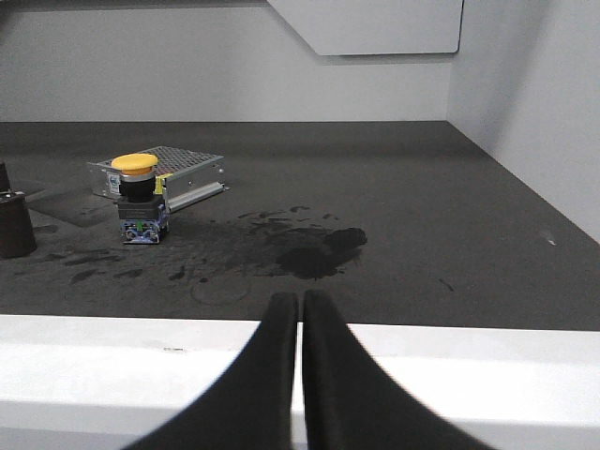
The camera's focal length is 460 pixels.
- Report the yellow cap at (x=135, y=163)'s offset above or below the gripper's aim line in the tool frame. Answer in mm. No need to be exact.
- The gripper should go 35 millimetres down.
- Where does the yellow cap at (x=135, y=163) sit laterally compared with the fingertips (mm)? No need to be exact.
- Something like 136 millimetres to the left.
